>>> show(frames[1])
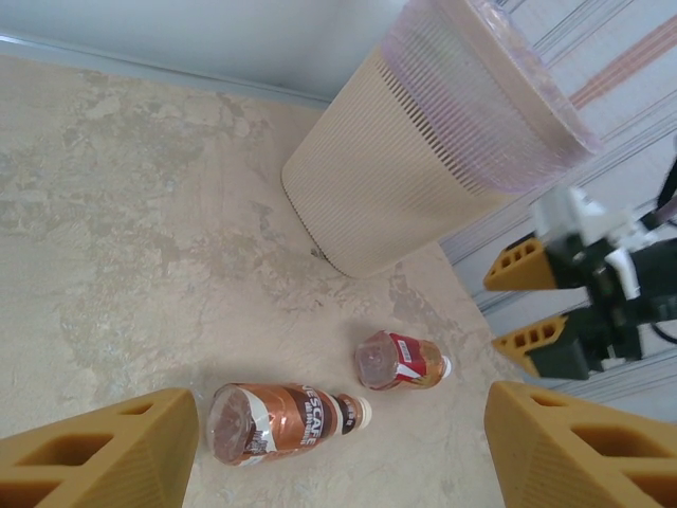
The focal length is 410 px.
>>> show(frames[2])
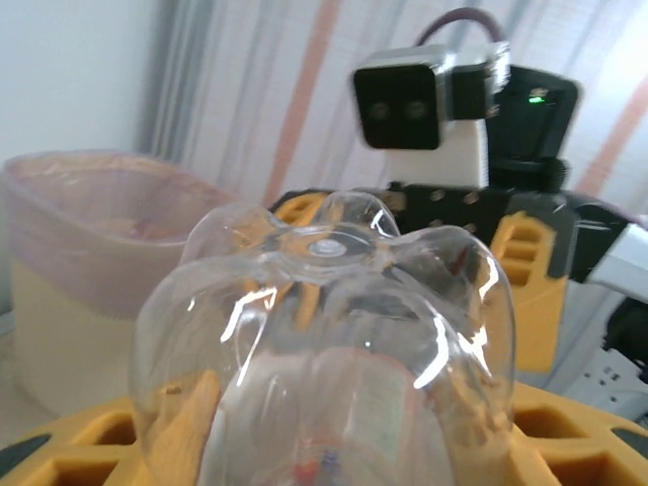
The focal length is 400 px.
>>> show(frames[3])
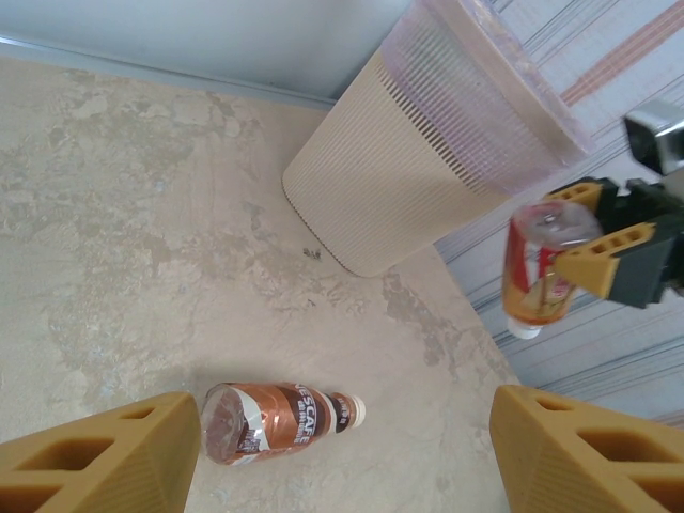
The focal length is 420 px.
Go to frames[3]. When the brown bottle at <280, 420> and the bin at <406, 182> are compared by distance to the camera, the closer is the brown bottle.
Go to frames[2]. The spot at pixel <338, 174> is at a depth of 0.77 metres.
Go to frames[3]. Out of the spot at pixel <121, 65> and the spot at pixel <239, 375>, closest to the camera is the spot at pixel <239, 375>.
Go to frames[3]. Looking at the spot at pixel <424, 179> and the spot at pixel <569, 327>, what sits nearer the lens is the spot at pixel <424, 179>.
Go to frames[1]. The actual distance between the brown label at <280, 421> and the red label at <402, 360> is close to 0.17 metres.
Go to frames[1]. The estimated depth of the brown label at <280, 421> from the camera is 0.30 metres.
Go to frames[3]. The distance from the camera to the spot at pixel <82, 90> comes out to 0.43 metres.
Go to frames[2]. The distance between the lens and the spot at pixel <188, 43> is 0.75 metres.
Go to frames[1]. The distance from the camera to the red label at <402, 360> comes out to 0.43 metres.
